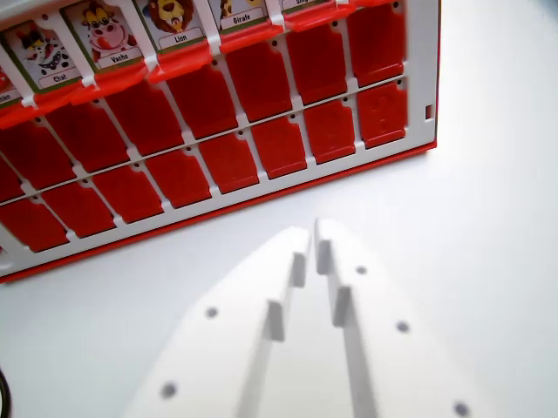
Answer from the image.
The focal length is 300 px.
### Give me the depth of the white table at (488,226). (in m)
0.187 m, roughly.

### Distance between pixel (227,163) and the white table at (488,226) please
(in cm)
The distance is about 16.5 cm.

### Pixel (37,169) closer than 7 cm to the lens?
no

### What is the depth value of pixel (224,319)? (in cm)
6.1 cm.

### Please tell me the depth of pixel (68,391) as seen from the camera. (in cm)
Approximately 19.1 cm.

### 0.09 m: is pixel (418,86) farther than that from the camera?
yes

